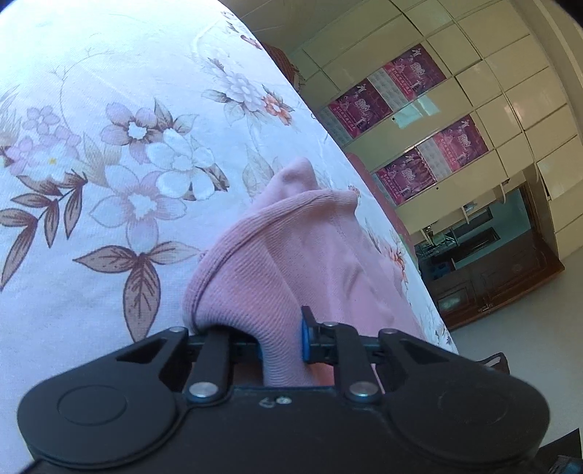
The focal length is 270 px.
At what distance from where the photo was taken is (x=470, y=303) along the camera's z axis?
260.4cm

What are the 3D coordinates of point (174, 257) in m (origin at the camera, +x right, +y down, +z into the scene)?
(-0.056, 0.005, 0.129)

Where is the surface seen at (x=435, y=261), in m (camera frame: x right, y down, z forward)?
(2.998, 0.286, 4.804)

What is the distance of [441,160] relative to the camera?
2.10m

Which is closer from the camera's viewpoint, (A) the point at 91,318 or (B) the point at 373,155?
(A) the point at 91,318

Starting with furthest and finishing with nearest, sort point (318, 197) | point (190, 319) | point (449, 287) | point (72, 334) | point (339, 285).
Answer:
point (449, 287) > point (318, 197) > point (339, 285) > point (190, 319) > point (72, 334)

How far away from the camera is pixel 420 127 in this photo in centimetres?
202.2

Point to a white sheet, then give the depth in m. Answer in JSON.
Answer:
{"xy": [109, 153], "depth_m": 0.119}

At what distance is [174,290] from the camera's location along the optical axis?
0.396 ft

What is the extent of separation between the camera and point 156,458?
36mm

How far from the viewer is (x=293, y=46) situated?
6.108ft

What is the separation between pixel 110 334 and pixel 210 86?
238mm

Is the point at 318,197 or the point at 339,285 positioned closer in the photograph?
the point at 339,285

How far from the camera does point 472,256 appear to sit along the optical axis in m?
4.61

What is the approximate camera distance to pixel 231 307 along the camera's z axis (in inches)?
4.02

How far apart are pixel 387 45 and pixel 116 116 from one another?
99.04 inches

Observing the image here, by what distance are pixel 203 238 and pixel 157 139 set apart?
7.3 centimetres

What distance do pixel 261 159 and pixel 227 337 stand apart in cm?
18.2
